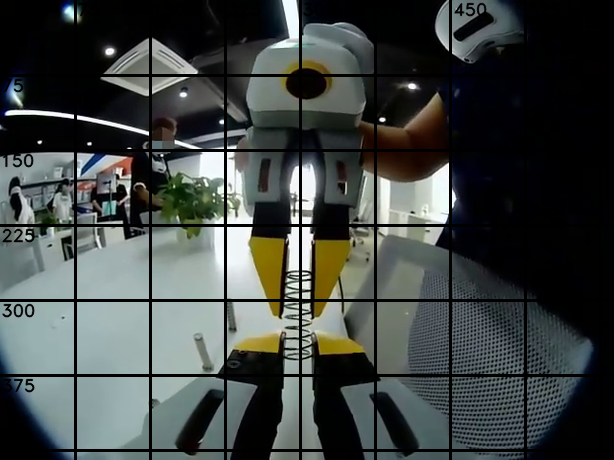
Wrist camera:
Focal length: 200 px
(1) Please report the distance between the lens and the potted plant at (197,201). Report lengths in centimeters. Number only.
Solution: 70.8
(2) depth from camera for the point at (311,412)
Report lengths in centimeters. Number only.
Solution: 15.7
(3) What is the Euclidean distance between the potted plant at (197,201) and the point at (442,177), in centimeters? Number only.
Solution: 446.2
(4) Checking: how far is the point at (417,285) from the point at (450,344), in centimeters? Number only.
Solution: 10.2
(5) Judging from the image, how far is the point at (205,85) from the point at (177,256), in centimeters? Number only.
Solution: 342.5
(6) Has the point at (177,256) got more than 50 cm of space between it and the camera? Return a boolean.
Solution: true
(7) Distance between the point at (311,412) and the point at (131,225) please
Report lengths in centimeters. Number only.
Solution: 161.6
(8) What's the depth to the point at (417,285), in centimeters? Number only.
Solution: 23.8
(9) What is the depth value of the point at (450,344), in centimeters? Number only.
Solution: 14.7
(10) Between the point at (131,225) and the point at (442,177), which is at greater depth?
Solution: point at (442,177)
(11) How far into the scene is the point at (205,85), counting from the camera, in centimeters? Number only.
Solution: 245.9
